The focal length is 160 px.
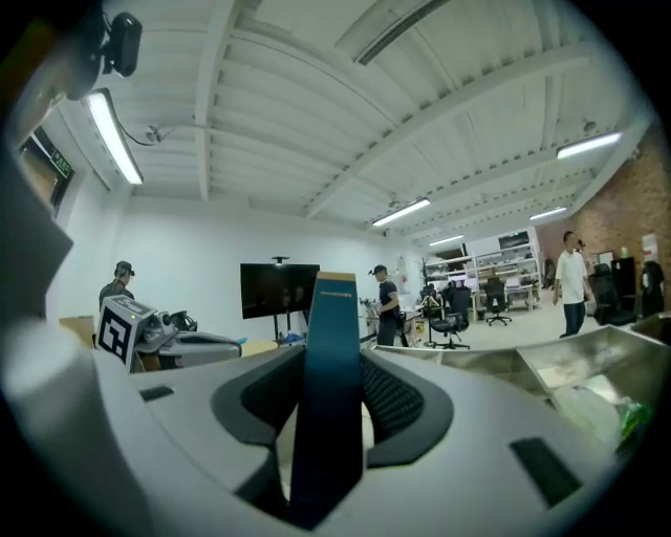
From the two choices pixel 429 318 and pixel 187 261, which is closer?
pixel 187 261

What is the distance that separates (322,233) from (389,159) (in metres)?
1.842

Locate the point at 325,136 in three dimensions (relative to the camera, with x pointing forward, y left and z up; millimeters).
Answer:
(1487, 112, 1480)

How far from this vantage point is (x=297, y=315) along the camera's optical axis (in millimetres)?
2839

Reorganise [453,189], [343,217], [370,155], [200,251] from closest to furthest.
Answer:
[370,155] → [200,251] → [453,189] → [343,217]

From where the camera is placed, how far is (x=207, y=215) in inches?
80.64

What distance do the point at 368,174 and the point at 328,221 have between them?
4.532ft

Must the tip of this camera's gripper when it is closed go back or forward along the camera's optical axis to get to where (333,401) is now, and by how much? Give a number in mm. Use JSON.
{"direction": "back", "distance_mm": 30}

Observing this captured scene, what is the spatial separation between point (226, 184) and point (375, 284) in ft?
12.020

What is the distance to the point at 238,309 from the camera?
2.220m

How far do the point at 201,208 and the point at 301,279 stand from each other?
2.005 metres

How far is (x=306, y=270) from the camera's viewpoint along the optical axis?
246.2 cm

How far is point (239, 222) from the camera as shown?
2342mm

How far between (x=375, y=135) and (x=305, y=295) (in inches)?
92.49

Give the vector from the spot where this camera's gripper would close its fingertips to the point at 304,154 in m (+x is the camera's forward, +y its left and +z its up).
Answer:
(1.536, 0.362, 1.409)

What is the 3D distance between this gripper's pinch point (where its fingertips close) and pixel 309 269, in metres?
2.420

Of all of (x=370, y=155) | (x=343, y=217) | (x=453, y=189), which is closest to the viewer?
(x=370, y=155)

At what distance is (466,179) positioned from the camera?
6.980 feet

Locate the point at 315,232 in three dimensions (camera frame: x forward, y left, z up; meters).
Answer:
(3.117, 0.410, 0.719)

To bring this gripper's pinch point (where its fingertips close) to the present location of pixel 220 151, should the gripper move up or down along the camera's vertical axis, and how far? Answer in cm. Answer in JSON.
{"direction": "up", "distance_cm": 144.7}

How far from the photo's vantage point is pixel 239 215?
2.347m

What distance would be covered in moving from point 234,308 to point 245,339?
2.007ft

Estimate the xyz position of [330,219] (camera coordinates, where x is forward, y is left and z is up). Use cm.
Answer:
(334.6, 10.2, 104.9)

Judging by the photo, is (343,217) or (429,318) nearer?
(429,318)

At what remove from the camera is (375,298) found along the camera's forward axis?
381.2 centimetres

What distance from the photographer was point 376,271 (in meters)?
2.167

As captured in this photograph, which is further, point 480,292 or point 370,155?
point 480,292
